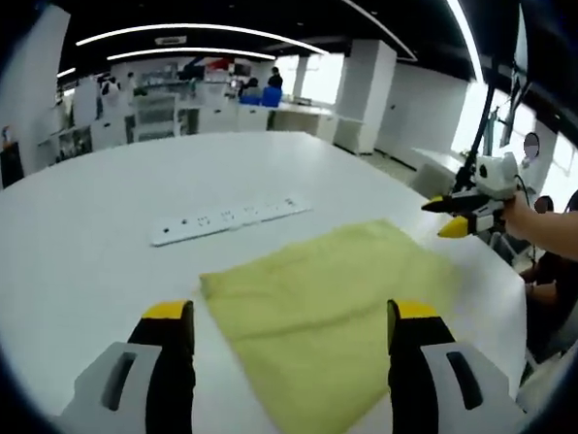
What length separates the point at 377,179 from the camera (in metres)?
0.62

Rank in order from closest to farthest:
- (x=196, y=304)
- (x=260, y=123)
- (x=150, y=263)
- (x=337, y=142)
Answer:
(x=196, y=304), (x=150, y=263), (x=260, y=123), (x=337, y=142)

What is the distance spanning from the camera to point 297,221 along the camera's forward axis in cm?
35.4

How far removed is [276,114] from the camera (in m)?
3.34

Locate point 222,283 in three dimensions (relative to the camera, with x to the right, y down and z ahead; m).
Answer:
(-0.077, 0.077, 0.223)

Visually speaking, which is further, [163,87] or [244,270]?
[163,87]

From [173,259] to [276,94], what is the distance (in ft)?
8.24

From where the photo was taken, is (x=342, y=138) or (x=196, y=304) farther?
(x=342, y=138)

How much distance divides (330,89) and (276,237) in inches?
212.32

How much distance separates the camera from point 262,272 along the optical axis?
24.9cm

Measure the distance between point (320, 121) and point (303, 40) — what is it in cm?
388.2

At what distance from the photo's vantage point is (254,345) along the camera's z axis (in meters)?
0.17

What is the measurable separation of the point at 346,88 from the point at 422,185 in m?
3.01

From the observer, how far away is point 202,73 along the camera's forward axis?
435.6 centimetres

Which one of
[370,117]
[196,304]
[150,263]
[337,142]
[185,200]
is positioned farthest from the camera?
[337,142]

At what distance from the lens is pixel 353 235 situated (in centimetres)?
34.0

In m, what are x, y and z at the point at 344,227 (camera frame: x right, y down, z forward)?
(0.099, 0.019, 0.358)

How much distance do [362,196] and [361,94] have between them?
402.3 cm

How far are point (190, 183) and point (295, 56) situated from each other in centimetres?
670.3

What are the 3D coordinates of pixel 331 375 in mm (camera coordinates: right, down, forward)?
(39, 147, 148)

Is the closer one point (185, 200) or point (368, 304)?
point (368, 304)

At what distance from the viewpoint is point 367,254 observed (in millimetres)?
303

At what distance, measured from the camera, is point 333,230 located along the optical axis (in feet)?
1.15
